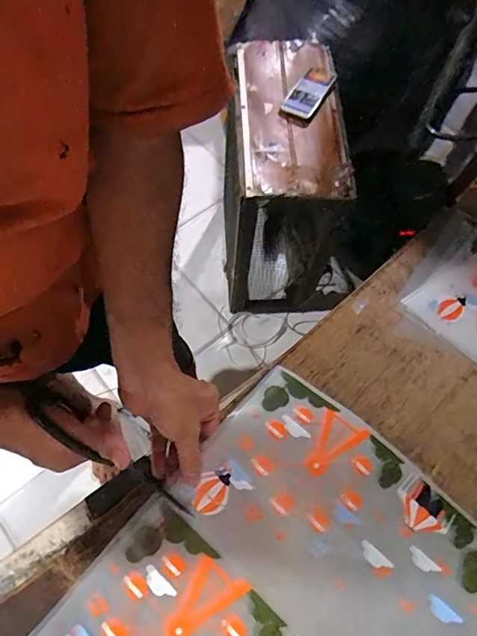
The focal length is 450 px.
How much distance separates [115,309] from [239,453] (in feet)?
0.652

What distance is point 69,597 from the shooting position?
42.4 centimetres

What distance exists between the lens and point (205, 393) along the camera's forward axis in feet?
1.466

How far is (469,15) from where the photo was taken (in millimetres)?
1193

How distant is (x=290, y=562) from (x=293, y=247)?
3.452ft

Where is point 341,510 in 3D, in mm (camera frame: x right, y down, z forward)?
(109, 204, 474)

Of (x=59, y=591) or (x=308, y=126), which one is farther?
(x=308, y=126)

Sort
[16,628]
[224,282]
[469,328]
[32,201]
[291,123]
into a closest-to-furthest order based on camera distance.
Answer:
[32,201]
[16,628]
[469,328]
[291,123]
[224,282]

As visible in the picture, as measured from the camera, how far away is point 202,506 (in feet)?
1.488

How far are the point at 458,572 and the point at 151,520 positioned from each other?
1.051 feet

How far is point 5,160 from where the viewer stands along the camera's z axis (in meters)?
0.262

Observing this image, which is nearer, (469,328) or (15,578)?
(15,578)

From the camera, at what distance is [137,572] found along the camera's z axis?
0.435 m

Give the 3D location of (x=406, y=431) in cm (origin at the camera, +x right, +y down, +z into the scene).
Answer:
(19.7, 13.3, 52.5)

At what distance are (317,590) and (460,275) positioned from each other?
0.435m

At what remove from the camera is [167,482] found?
0.454 metres

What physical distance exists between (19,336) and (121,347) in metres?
0.111

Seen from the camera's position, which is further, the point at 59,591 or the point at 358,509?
the point at 358,509

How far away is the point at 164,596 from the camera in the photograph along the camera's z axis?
1.414 feet

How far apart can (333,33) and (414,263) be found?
0.979 metres

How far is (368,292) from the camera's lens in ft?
1.966

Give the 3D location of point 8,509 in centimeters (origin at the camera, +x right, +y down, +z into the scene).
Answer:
(-59.3, 49.3, 115.2)

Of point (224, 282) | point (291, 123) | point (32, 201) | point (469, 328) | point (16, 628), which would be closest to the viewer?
point (32, 201)
